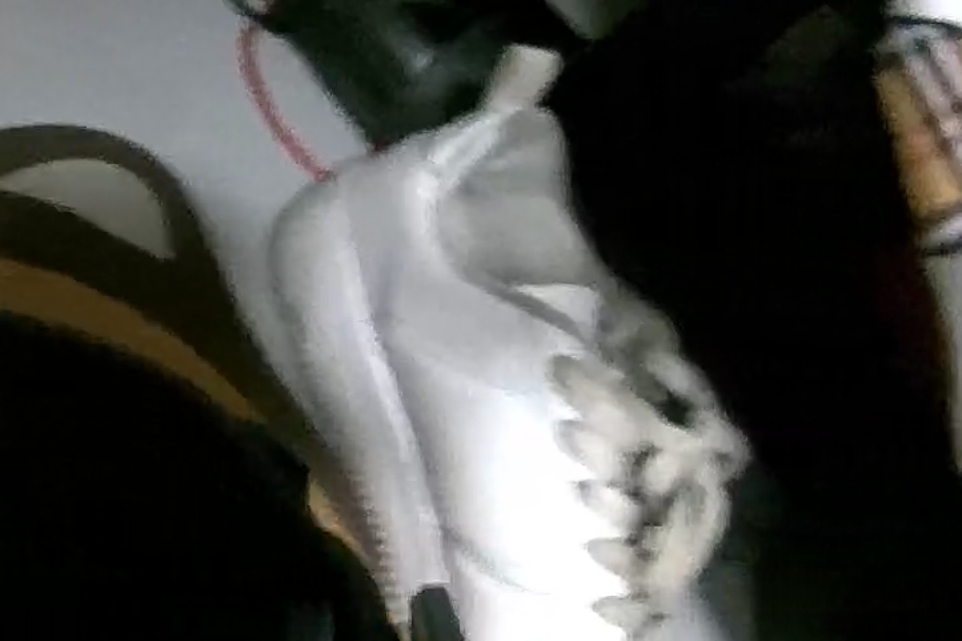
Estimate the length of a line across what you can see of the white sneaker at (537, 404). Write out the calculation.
Physical size ≈ 12.0 cm
Edges: (350, 495), (674, 338)
Size in pixels = √((674 - 350)² + (495 - 338)²) = 360 px
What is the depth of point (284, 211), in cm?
36.7
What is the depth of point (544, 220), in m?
0.312
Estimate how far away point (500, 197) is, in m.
0.307
